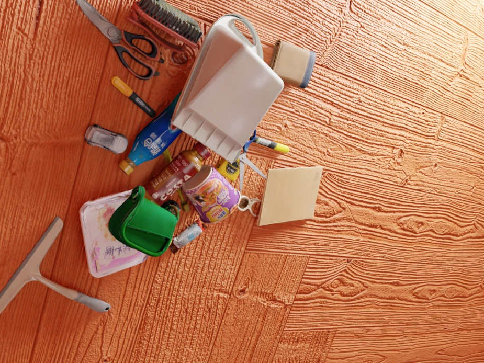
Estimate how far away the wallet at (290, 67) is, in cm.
112.3
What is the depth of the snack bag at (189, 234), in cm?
113.2
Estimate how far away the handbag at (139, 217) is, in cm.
97.3
